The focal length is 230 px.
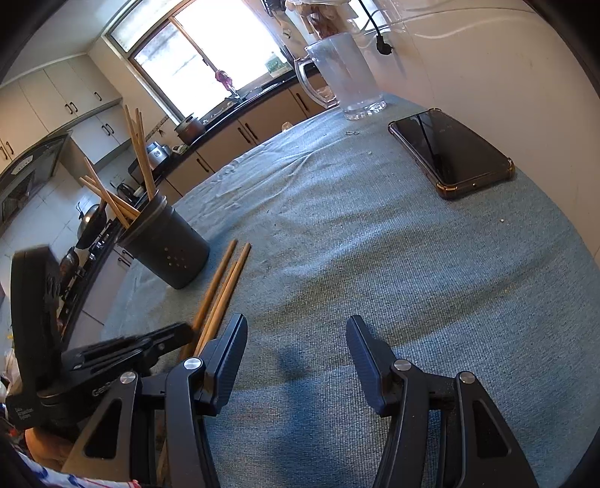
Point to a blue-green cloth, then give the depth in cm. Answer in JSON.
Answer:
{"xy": [375, 243], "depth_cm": 15.3}

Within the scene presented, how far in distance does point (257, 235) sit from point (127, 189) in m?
1.929

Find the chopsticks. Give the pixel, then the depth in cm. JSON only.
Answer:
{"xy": [226, 292], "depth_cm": 19.9}

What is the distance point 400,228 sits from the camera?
0.487 feet

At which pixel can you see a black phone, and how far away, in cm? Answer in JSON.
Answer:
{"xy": [449, 154], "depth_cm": 15.3}

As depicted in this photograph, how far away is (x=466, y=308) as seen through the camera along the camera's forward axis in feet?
0.306

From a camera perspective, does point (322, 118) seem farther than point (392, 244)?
Yes

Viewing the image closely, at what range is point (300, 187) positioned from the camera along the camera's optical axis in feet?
0.835

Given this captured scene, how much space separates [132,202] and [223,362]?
6.531 ft

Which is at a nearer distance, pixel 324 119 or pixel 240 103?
pixel 324 119

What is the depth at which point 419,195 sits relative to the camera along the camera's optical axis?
15.6 cm

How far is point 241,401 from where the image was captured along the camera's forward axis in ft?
0.415

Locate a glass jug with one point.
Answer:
(345, 79)

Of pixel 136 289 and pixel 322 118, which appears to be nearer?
pixel 136 289

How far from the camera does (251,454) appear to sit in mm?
98

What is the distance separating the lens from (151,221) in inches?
7.98

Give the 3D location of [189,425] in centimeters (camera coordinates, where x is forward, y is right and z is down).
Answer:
(4.7, -3.0, 4.6)

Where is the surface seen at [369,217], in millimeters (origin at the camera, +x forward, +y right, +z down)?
(172, 57, -33)

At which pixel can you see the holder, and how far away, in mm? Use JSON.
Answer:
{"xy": [165, 243], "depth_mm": 220}

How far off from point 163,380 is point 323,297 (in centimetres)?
10.7

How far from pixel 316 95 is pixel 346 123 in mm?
86

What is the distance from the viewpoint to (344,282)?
147mm
